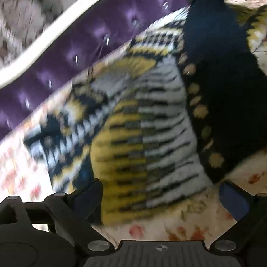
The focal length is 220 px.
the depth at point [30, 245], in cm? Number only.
6
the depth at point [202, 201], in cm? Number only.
14
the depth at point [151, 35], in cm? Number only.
39
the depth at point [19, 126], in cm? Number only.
56
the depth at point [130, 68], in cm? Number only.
32
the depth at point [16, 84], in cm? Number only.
54
